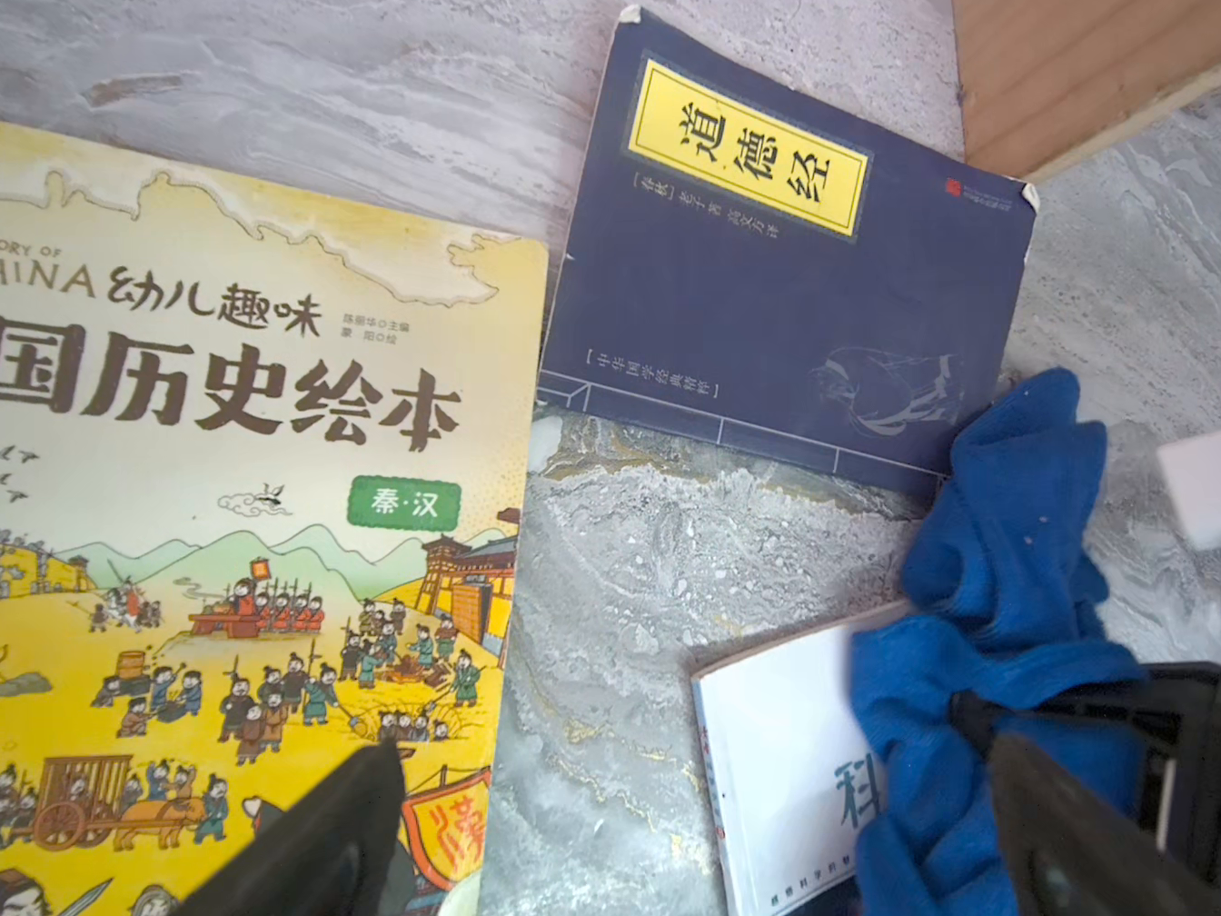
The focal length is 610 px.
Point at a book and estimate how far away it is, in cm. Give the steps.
Location: (790, 272)
Endpoints: (744, 451), (831, 106)
Size in pixels = √((831 - 744)² + (451 - 106)²) = 356 px
Physical size ≈ 13.0 cm
Distance from the camera = focal length × physical size / size in pixels = 610 × 13.0 / 356 = 22.3 cm
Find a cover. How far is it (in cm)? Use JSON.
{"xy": [790, 764], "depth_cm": 22.3}
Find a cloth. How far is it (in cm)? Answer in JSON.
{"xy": [1003, 582], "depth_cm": 21.5}
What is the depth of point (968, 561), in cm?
22.2
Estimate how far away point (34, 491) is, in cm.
15.7
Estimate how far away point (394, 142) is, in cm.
19.9
